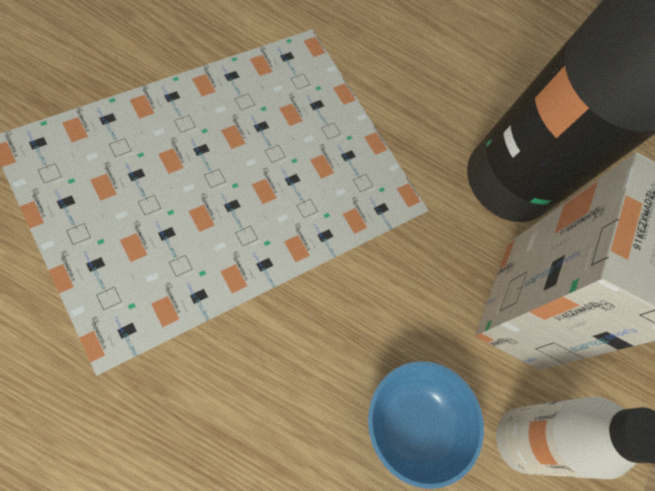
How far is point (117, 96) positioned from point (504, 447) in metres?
0.42

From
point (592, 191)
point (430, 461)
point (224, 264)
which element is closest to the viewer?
point (592, 191)

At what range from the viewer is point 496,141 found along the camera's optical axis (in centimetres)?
46.0

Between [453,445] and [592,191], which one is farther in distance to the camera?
[453,445]

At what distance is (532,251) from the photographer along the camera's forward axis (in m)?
0.43

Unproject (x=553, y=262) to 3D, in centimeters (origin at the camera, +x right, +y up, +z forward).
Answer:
(15.5, -1.2, 38.3)

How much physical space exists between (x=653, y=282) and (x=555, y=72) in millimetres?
157

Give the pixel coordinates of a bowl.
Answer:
[426,425]

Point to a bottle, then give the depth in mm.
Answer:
(577, 438), 341 mm

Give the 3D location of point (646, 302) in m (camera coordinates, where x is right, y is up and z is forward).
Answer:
(0.177, -0.032, 0.310)

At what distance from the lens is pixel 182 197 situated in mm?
453

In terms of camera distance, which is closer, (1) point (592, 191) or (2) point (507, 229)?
(1) point (592, 191)

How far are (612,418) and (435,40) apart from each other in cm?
39.1

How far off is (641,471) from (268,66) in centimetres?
46.5

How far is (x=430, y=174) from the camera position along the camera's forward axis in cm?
50.6

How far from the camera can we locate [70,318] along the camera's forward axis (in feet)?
1.33

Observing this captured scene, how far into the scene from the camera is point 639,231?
325mm

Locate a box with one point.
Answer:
(580, 275)

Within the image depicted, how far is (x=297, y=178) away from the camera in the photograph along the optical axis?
0.48 m

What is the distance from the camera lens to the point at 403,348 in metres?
0.45
